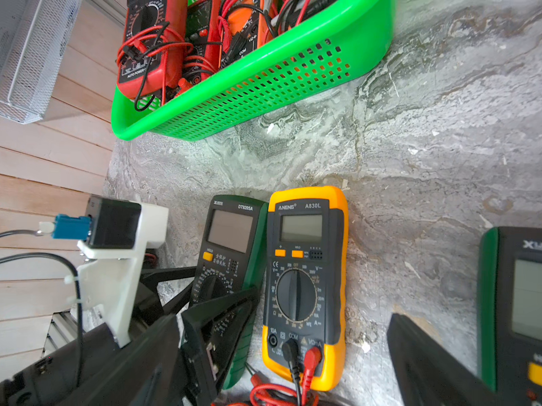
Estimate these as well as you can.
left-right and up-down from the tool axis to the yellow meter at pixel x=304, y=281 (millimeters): right: 14, down: 46
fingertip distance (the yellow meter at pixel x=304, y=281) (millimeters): 87
